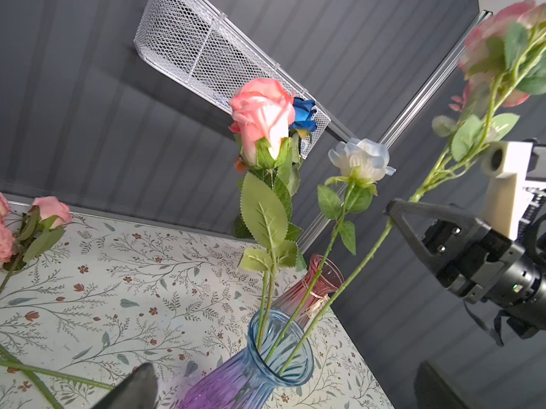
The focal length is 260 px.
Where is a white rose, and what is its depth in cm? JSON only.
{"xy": [360, 158], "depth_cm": 36.2}
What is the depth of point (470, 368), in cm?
68.9
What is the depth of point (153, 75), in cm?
50.6
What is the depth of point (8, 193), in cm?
51.5
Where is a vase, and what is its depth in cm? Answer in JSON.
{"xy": [221, 405], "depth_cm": 34.9}
